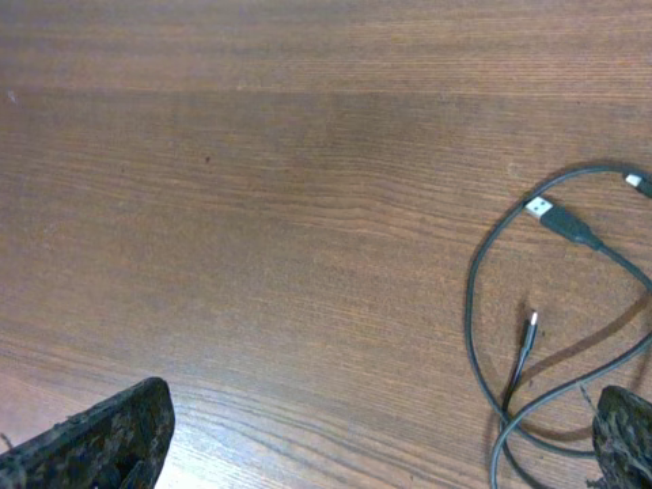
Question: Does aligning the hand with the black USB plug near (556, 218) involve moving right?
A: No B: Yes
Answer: B: Yes

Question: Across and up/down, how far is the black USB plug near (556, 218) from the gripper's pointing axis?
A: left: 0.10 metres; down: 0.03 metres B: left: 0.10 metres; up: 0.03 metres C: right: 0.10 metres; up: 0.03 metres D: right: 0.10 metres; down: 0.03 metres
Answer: D: right: 0.10 metres; down: 0.03 metres

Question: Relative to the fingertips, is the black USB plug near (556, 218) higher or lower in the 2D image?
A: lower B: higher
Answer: B: higher

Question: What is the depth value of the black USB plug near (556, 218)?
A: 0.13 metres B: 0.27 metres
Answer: B: 0.27 metres

